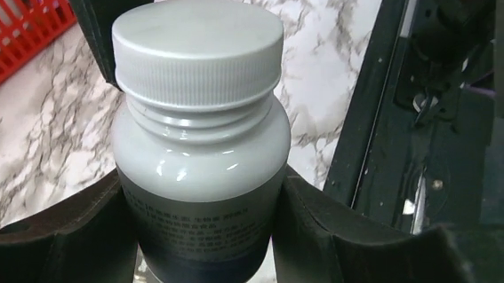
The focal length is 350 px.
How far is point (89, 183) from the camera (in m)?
0.379
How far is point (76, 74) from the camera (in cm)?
44.0
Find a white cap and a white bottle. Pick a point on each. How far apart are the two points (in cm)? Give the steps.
White cap: at (196, 54), depth ≈ 6.5 cm
White bottle: at (203, 131), depth ≈ 7.6 cm
Difference in the image plane ≈ 1.5 cm
Depth difference = 7.6 - 6.5 = 1.1 cm
Distance = √(difference in the image plane² + depth difference²) = √(1.5² + 1.1²) = 1.9 cm
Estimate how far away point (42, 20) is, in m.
0.417
